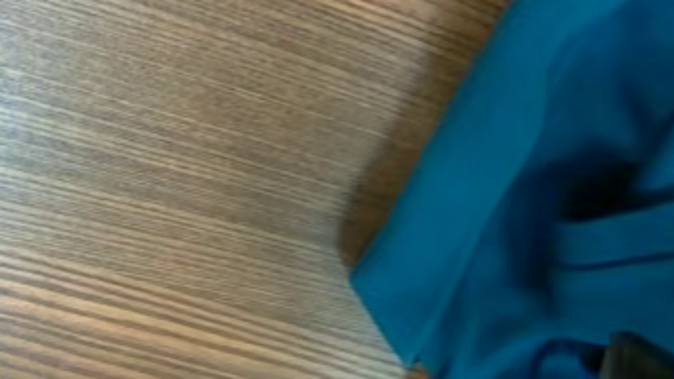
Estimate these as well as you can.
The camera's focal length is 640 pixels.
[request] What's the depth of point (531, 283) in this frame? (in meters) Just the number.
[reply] 0.239
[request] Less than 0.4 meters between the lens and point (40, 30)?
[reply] yes
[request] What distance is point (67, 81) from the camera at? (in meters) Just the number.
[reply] 0.188
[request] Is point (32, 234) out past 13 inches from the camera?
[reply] no
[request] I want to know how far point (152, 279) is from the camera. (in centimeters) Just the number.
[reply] 23.3
